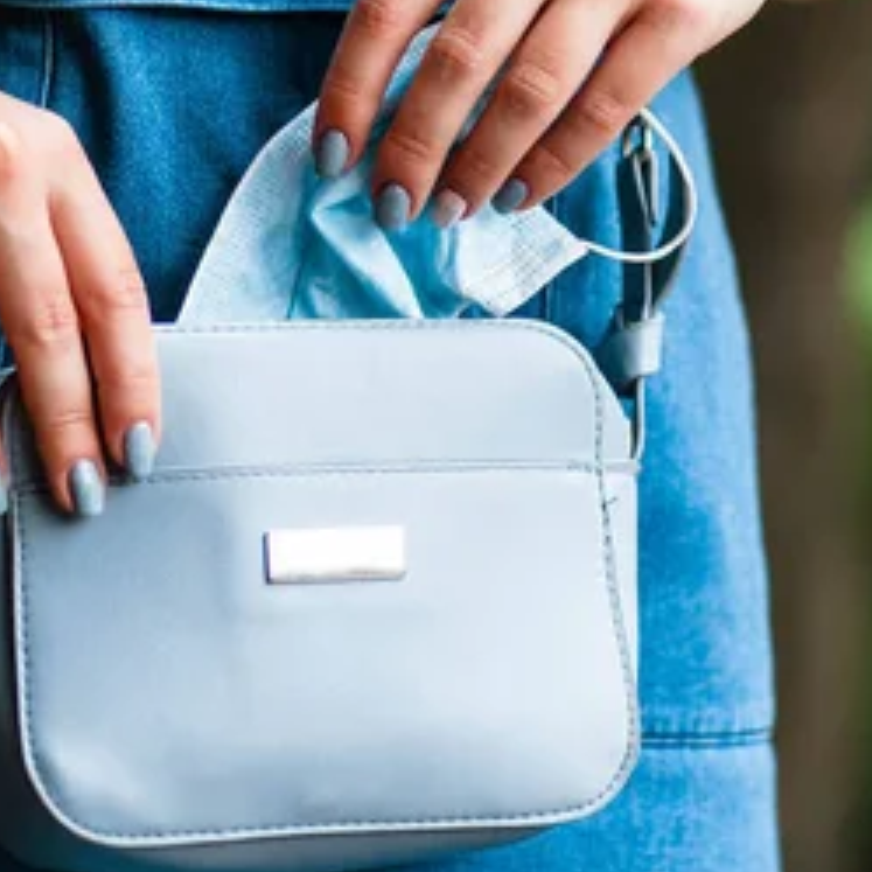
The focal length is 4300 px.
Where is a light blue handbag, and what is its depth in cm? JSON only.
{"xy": [288, 579], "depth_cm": 107.7}
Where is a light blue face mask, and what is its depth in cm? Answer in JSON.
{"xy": [369, 260], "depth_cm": 112.5}
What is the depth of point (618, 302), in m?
1.180
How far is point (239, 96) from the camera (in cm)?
113.9
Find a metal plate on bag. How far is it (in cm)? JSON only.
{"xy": [334, 555], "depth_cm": 108.1}
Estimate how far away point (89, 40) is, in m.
1.124
